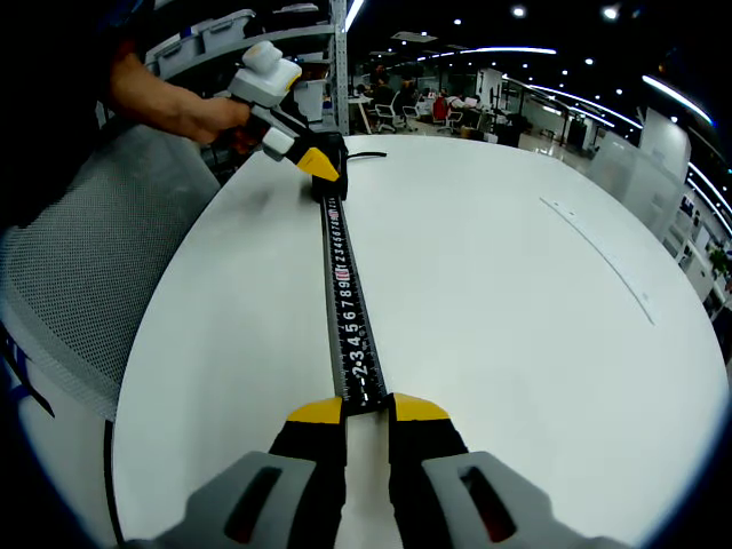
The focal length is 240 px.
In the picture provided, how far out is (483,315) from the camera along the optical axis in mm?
173

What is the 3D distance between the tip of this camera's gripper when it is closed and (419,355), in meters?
0.041

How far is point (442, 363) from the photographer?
147 millimetres

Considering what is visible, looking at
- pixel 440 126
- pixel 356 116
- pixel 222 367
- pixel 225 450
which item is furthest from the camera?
pixel 440 126

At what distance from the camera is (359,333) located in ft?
0.489

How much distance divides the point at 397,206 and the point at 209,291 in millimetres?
233

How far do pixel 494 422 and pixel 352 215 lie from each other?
0.247 m

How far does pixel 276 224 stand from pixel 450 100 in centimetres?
549.3

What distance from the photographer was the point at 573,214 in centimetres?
32.0

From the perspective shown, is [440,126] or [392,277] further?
[440,126]

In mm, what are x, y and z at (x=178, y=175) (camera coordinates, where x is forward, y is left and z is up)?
(278, 319, 178)

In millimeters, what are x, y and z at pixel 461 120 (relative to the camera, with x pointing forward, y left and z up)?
(3992, -1908, 3407)

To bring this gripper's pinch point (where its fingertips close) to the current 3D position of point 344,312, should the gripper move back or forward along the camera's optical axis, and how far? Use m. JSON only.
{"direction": "forward", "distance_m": 0.035}

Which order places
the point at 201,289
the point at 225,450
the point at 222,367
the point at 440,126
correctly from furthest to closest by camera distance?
the point at 440,126 → the point at 201,289 → the point at 222,367 → the point at 225,450

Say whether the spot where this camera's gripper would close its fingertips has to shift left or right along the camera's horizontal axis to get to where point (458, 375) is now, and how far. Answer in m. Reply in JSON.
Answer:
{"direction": "right", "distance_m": 0.052}

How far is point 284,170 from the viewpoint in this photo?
0.405 metres

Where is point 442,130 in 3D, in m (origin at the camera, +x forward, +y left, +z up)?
(4.112, -1.466, 3.119)

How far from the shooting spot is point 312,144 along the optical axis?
25.8 centimetres

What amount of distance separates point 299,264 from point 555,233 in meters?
0.334

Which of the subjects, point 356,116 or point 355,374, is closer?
point 355,374

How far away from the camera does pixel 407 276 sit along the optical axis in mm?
203

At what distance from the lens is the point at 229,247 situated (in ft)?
0.773

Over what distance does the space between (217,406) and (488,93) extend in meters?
6.347

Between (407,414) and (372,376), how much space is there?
4.2 centimetres

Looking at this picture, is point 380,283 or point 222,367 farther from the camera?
point 380,283

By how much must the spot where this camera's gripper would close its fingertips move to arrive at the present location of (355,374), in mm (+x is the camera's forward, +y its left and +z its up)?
(0, 12, 12)

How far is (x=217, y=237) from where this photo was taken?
0.826ft
